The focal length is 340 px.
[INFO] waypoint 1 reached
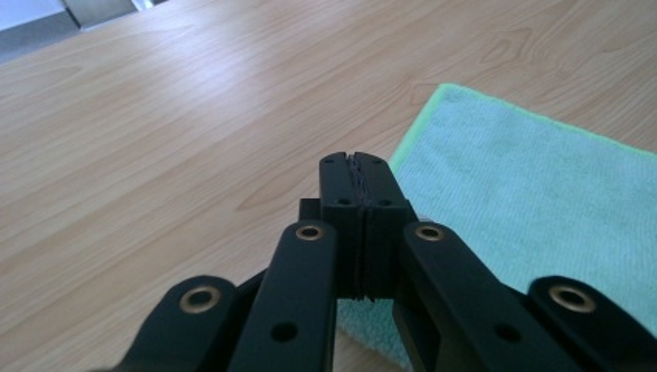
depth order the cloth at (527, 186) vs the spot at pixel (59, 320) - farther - the cloth at (527, 186)
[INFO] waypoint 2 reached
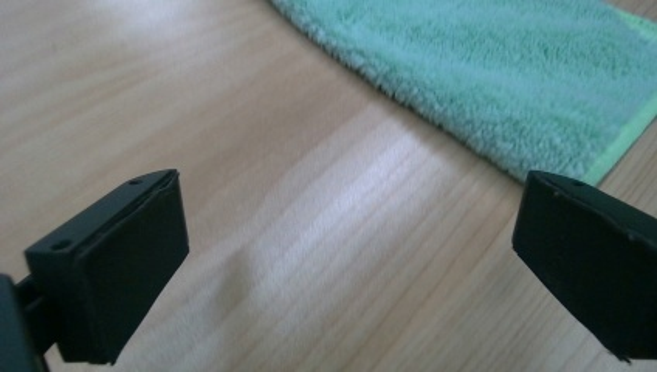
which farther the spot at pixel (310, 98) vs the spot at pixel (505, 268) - the spot at pixel (310, 98)
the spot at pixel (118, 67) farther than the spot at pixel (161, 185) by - 85 millimeters
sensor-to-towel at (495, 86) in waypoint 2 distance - 155 millimeters
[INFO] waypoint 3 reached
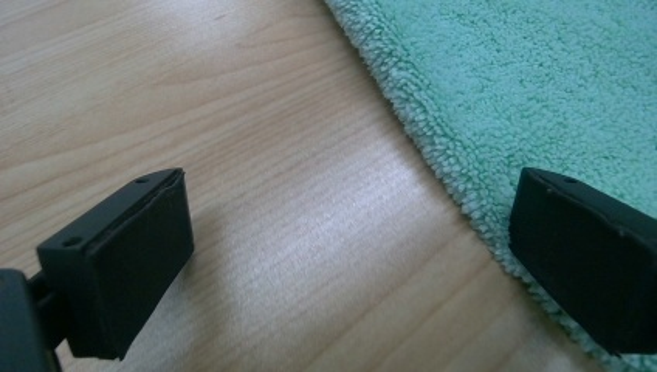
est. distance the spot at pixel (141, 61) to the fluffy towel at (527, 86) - 139 millimeters
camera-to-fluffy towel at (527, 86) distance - 110 millimeters
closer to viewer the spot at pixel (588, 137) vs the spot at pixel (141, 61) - the spot at pixel (588, 137)
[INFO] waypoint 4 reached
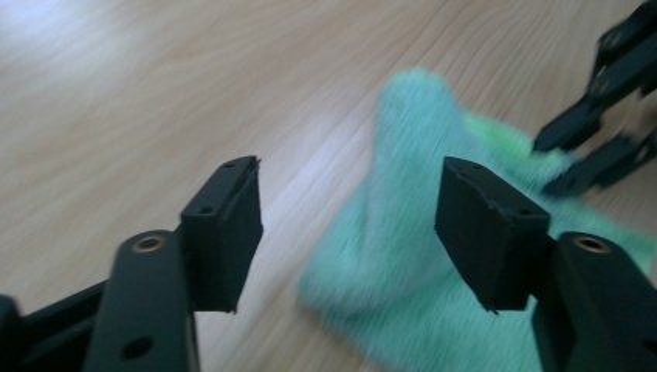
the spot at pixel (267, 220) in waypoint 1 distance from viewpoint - 172 millimeters
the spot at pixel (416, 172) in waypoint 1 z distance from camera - 188 millimeters
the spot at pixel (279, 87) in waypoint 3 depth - 122 millimeters
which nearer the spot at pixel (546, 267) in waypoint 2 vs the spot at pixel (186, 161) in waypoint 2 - the spot at pixel (546, 267) in waypoint 2
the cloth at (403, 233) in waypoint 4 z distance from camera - 151 millimeters
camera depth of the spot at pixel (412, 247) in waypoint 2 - 123 millimeters
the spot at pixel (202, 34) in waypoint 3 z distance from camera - 133 millimeters
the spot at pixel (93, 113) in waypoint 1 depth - 214 millimeters
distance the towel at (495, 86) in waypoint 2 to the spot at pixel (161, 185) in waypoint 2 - 148 millimeters
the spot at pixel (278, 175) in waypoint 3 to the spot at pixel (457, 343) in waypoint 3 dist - 70 millimeters
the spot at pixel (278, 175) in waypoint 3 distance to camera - 107 millimeters
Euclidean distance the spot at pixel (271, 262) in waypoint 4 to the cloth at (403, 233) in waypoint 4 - 61 millimeters
